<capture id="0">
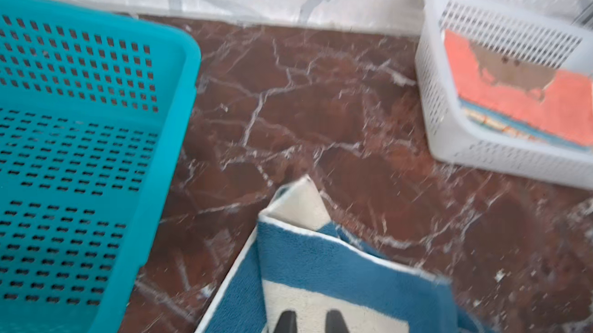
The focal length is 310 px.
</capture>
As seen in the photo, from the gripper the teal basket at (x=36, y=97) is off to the left.
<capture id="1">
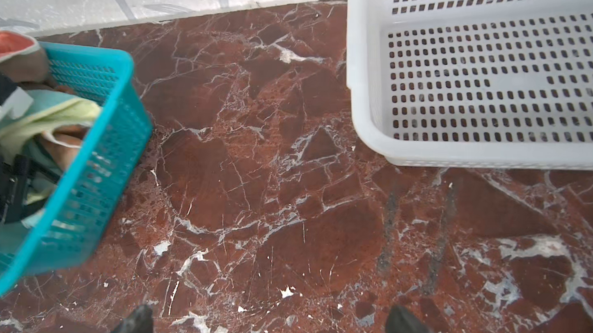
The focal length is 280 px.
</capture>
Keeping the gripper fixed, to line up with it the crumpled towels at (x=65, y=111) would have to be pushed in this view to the right.
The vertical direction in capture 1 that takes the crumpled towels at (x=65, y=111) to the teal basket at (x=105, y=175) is down.
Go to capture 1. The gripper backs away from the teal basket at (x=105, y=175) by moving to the right.
